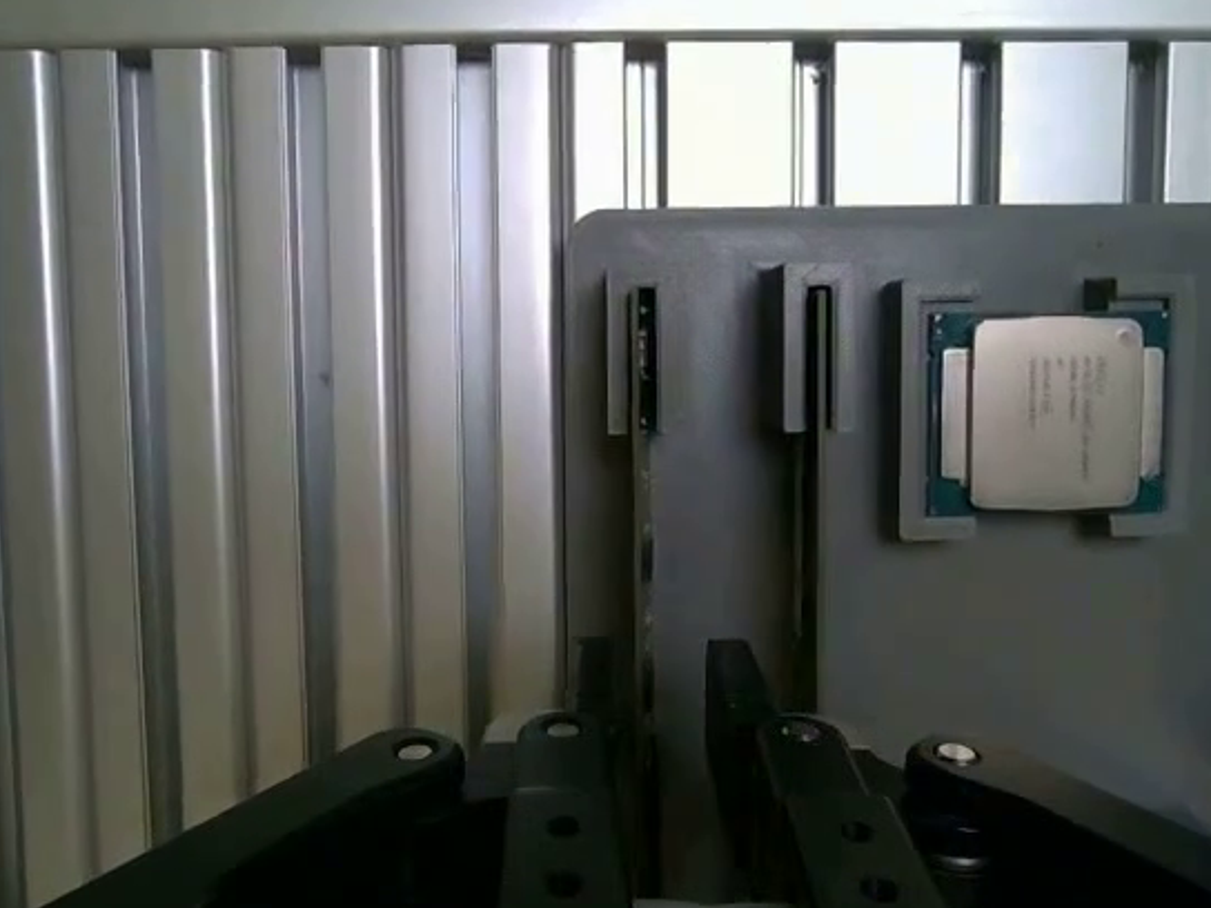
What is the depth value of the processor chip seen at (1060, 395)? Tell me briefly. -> The depth is 189 millimetres.
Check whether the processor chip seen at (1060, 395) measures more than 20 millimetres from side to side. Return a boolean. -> true
